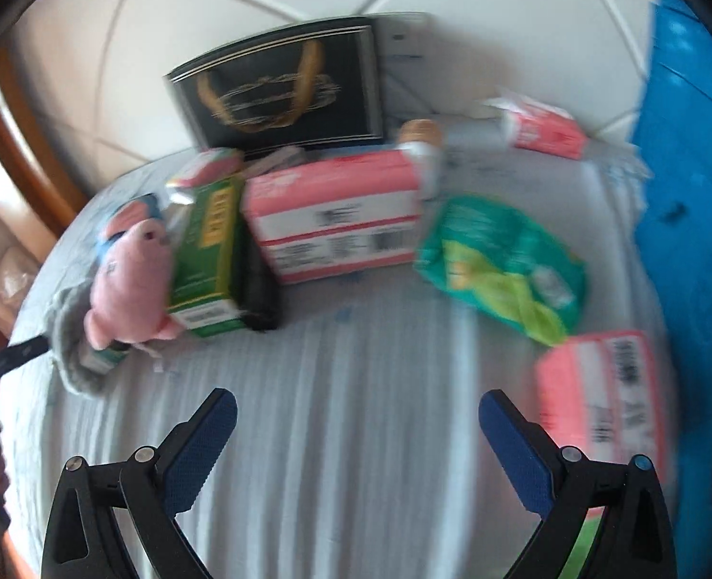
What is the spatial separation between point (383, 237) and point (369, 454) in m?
0.146

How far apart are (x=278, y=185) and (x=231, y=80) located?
227mm

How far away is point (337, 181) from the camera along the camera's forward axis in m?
0.179

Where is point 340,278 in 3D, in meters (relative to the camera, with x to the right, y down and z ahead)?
(-0.013, -0.009, 0.242)

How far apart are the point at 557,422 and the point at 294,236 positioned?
0.211 m

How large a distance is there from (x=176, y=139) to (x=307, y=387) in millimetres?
572

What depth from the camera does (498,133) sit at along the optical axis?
14.10 inches

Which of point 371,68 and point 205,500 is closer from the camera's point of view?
point 205,500

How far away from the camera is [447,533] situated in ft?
0.420

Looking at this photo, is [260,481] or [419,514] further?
[260,481]

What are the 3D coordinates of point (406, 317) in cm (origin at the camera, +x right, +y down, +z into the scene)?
(3.7, 2.1, 21.6)

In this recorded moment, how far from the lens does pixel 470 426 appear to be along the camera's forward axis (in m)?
0.166

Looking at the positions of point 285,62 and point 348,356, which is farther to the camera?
point 285,62

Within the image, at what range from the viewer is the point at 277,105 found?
11.91 inches

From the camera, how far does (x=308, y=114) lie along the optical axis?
1.035 ft

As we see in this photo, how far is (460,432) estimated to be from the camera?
0.540 feet

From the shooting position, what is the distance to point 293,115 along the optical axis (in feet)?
1.027

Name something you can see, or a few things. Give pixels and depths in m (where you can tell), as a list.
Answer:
- pink tissue pack (603,395): 0.117 m
- green carton (211,251): 0.212 m
- tan cap (421,131): 0.280 m
- green crumpled packet (503,261): 0.194 m
- blue plastic container (694,218)
